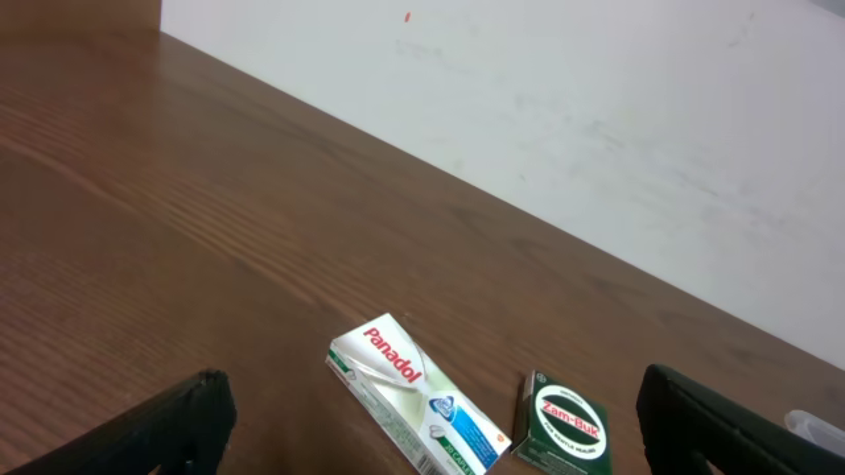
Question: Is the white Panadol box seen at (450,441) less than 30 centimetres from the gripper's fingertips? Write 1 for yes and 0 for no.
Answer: 1

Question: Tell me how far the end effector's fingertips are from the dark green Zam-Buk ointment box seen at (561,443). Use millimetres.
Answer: roughly 229 millimetres

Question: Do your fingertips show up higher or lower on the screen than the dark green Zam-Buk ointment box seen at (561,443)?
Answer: higher

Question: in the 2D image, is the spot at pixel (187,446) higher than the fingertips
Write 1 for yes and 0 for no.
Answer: 0

